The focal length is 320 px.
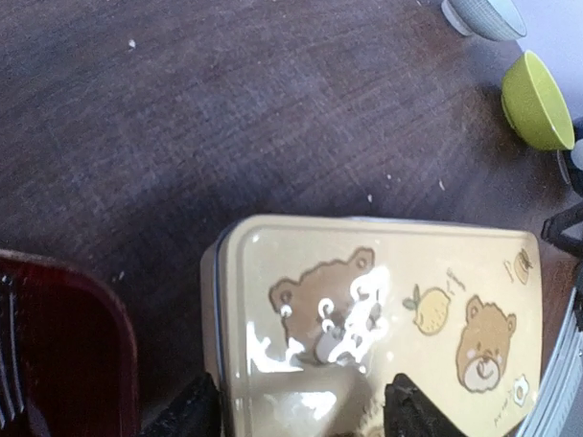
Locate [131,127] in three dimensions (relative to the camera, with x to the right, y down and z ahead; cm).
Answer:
(-7.1, -4.0, 12.8)

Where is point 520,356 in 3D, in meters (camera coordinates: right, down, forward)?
(0.128, 0.077, 0.138)

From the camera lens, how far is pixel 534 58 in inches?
9.87

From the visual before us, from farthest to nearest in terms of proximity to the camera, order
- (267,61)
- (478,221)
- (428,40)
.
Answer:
1. (428,40)
2. (478,221)
3. (267,61)

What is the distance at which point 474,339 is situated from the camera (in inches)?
4.79

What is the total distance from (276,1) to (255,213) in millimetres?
141

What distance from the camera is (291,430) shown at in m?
0.08

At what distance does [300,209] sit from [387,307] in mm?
68

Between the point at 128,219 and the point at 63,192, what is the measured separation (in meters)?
0.03

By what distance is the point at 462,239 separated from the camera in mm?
127

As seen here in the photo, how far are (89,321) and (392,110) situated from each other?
0.20m

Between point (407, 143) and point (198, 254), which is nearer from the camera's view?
point (198, 254)

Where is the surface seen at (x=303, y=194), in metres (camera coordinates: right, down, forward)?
(0.006, -0.012, 0.157)

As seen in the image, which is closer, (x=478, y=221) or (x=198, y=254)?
(x=198, y=254)

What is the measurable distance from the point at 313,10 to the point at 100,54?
0.14 meters

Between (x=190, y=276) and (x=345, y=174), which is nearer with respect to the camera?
(x=190, y=276)

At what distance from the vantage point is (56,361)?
9.5 centimetres

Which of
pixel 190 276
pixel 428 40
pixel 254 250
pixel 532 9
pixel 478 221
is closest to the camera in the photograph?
pixel 254 250

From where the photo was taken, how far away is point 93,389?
0.10 meters

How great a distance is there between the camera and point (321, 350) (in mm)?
91

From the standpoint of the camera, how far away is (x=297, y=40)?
0.577ft

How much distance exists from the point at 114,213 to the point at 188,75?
7.6cm

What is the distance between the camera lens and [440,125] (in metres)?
0.22
